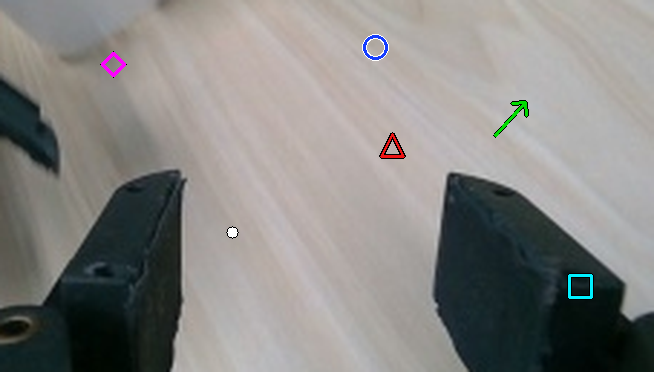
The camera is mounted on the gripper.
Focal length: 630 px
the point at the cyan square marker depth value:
7cm.
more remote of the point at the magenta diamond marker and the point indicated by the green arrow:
The point at the magenta diamond marker.
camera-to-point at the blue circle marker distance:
25cm.
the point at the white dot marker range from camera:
23cm.
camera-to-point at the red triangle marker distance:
23cm.
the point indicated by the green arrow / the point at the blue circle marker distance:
6cm.
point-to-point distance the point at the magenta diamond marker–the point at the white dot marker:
12cm.
